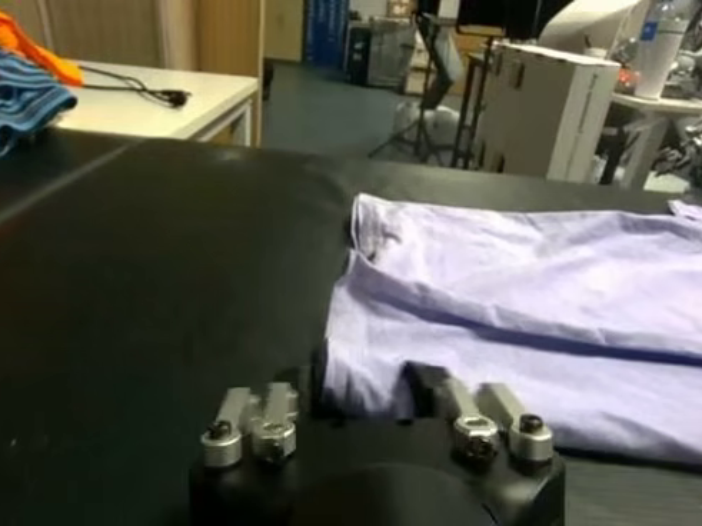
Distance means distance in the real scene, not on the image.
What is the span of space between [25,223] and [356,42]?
646.1 cm

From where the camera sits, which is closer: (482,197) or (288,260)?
(288,260)

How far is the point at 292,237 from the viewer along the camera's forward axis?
38.0 centimetres

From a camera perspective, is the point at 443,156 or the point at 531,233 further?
the point at 443,156

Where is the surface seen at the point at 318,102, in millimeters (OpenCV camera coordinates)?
(-338, -1637, 4827)

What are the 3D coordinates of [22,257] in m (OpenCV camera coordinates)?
(-0.225, -0.003, 0.315)

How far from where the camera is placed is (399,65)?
18.134ft

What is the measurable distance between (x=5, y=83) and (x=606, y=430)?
624mm

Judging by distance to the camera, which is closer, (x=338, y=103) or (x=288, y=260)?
(x=288, y=260)

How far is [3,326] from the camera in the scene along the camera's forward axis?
0.826ft

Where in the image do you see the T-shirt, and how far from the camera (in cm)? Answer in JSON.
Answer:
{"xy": [571, 309], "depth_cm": 31.2}

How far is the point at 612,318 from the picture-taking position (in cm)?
30.8

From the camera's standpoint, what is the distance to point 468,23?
6.543ft

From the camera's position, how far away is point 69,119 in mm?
636

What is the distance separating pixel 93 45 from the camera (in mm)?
1683

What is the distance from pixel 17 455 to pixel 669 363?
33.8 cm

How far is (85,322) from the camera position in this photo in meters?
0.26

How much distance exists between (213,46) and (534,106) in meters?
1.34
